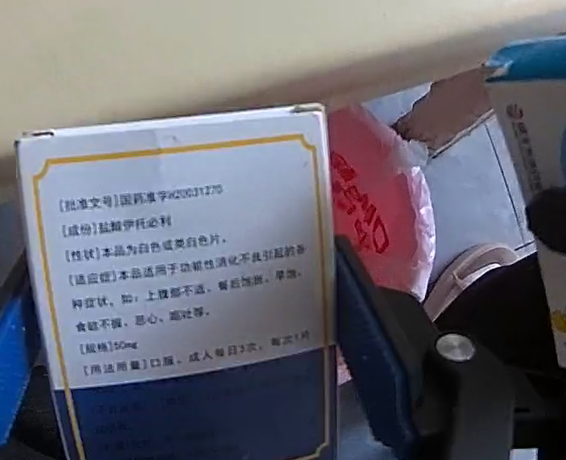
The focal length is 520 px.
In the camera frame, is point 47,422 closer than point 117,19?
No

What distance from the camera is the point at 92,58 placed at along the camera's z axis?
0.683 feet

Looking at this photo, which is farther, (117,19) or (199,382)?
(117,19)

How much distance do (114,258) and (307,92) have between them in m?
0.163

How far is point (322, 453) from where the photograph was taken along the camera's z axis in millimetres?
117

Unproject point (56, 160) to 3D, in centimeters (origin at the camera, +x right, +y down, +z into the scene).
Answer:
(-4.0, -1.1, 8.5)

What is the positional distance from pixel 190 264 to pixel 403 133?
2.138 feet

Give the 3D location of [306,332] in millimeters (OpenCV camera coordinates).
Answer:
(5, 22, 109)

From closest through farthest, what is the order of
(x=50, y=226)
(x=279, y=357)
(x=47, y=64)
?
1. (x=50, y=226)
2. (x=279, y=357)
3. (x=47, y=64)

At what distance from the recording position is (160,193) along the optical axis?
0.093 m

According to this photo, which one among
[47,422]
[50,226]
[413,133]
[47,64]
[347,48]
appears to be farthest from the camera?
[413,133]

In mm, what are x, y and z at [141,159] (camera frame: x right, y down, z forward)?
(-25, -13, 91)

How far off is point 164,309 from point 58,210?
0.090 ft

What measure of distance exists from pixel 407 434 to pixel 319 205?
4.9 centimetres

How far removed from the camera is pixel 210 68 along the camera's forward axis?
0.216m

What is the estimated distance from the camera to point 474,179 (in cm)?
73.7

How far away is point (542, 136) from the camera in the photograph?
0.100 m

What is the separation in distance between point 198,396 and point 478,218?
69.6 centimetres

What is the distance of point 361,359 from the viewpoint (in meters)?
0.099

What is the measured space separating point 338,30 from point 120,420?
0.194m

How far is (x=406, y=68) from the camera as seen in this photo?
0.806ft

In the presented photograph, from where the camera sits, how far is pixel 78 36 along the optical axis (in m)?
0.209
